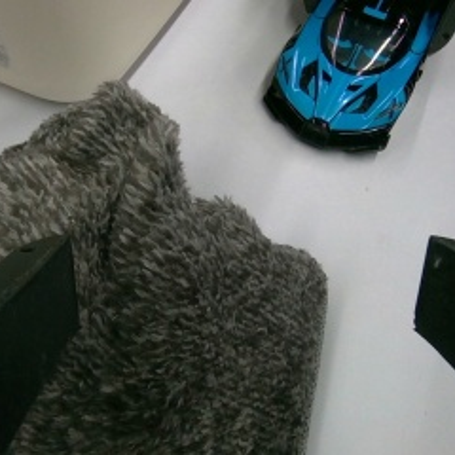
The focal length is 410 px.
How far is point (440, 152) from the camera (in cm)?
21.5
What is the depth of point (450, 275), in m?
0.075
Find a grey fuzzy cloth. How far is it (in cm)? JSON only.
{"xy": [186, 372], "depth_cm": 10.6}
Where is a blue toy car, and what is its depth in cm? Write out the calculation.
Pixel: (353, 54)
Endpoints: (289, 43), (410, 90)
Size in pixels = sqrt((410 - 289)**2 + (90 - 43)**2) = 130 px
Actual size ~ 6.6 cm
Distance from the camera = focal length * actual size / size in pixels = 410 * 6.6 / 130 = 20.8 cm
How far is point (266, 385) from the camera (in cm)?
12.7
